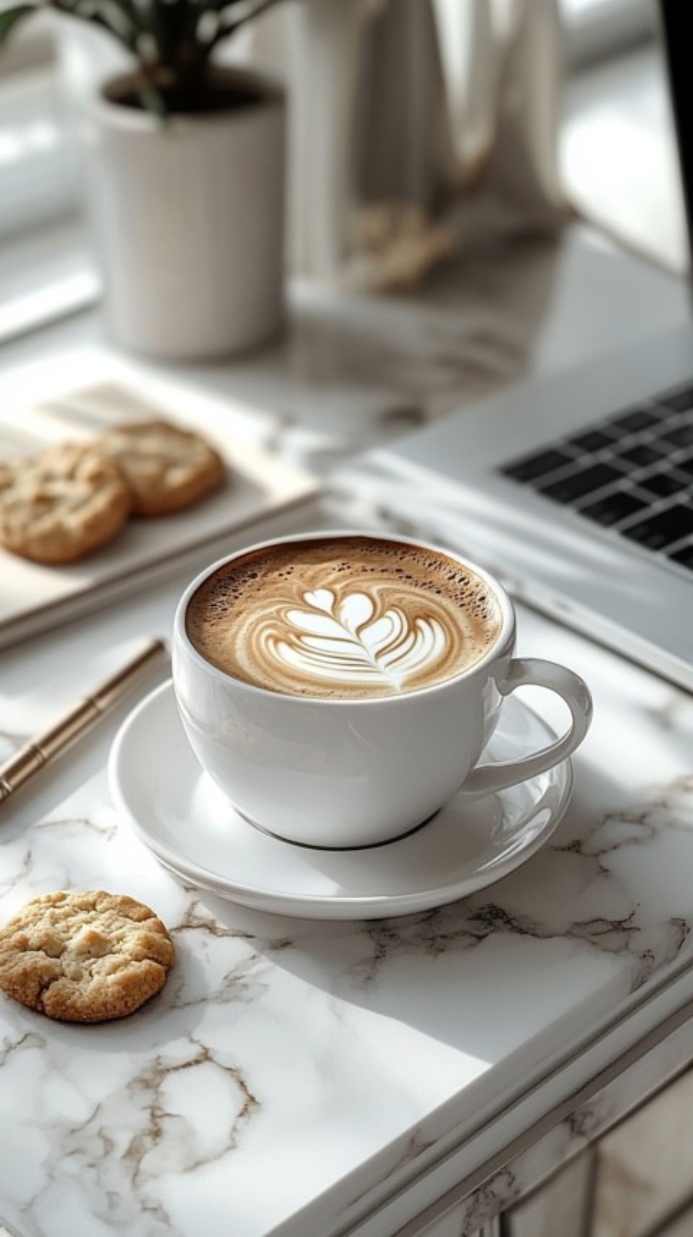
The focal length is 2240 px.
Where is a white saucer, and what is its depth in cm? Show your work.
Pixel: (316, 872)
Edges: (117, 807), (542, 842)
Size in pixels = √((542 - 117)² + (842 - 807)²) = 426 px
Real size ≈ 13.7 cm
Distance = focal length × real size / size in pixels = 2240 × 13.7 / 426 = 72.0 cm
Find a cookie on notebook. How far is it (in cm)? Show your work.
Pixel: (163, 465)
Edges: (98, 439), (215, 487)
Size in pixels = √((215 - 98)² + (487 - 439)²) = 126 px
Real size ≈ 5.3 cm
Distance = focal length × real size / size in pixels = 2240 × 5.3 / 126 = 94.2 cm
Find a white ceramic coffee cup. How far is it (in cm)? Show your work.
Pixel: (363, 736)
Edges: (192, 745), (588, 722)
Size in pixels = √((588 - 192)² + (745 - 722)²) = 397 px
Real size ≈ 12.3 cm
Distance = focal length × real size / size in pixels = 2240 × 12.3 / 397 = 69.4 cm
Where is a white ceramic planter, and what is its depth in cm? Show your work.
Pixel: (189, 224)
Edges: (189, 117), (192, 357)
Size in pixels = √((192 - 189)² + (357 - 117)²) = 240 px
Real size ≈ 11.5 cm
Distance = focal length × real size / size in pixels = 2240 × 11.5 / 240 = 107.3 cm
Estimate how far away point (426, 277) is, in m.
1.214
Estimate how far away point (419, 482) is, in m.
0.940
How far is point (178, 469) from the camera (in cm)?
93.5
